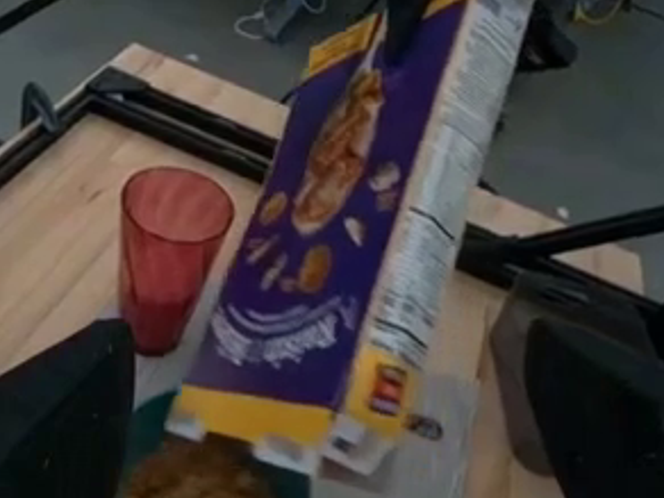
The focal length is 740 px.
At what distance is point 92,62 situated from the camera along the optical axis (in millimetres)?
2554

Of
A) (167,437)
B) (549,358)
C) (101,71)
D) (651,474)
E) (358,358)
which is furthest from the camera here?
(101,71)

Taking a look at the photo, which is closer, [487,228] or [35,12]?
[487,228]

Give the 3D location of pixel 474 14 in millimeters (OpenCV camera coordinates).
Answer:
(87, -146, 460)

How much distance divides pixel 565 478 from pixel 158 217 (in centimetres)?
52.7

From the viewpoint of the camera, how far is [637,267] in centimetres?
99.6

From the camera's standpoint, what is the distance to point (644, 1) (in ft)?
15.90

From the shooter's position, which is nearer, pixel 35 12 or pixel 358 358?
pixel 358 358

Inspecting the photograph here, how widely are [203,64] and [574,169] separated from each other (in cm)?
150.1

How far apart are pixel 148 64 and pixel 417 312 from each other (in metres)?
0.74

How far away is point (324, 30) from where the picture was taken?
10.714 feet

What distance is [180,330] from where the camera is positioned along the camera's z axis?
655 millimetres

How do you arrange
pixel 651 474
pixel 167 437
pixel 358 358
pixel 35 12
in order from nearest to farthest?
pixel 651 474
pixel 358 358
pixel 167 437
pixel 35 12

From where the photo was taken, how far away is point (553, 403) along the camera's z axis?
0.337ft

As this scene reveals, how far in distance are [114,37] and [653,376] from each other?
9.460 ft

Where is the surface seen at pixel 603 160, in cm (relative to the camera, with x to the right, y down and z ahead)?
(110.7, -36.6, 309.2)

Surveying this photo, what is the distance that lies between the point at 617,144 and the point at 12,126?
2446 mm

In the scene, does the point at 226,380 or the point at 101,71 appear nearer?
the point at 226,380

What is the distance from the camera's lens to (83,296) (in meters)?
0.68

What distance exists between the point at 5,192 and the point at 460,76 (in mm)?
519

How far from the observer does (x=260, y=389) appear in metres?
0.40

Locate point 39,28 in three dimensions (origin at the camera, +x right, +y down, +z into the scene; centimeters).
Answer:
(-107.8, -81.3, 261.2)

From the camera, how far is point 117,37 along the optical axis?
272.1 cm
